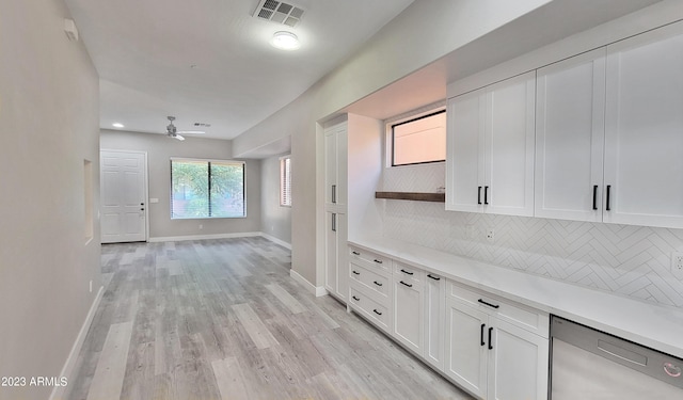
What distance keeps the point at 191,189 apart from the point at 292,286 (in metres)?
5.50

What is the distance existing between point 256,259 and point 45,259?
14.2 ft

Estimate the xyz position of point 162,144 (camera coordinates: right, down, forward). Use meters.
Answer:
(-4.82, -1.49, 7.93)

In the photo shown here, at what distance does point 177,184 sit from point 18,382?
749cm

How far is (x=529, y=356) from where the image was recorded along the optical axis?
1692mm

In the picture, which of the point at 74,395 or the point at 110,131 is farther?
the point at 110,131

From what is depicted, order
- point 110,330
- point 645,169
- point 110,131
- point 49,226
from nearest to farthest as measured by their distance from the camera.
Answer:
point 645,169, point 49,226, point 110,330, point 110,131

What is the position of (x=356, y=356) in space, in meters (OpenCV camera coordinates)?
(0.14, 1.38, 2.59)

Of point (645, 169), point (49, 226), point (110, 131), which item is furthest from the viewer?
point (110, 131)

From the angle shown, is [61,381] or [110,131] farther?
[110,131]

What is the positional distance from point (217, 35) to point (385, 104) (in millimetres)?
1738

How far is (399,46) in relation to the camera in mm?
2410

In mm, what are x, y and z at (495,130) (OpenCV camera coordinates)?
(1109, -499, 2117)

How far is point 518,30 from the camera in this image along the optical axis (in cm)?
167

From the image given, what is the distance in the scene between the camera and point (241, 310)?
3566 millimetres

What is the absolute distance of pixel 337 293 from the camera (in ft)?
12.3

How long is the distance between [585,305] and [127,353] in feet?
11.4

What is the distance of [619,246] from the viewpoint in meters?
1.77

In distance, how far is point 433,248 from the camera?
3.00 metres

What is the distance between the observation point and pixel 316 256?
4078mm

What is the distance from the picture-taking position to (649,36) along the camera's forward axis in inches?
56.0

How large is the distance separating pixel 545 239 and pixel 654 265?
55 cm
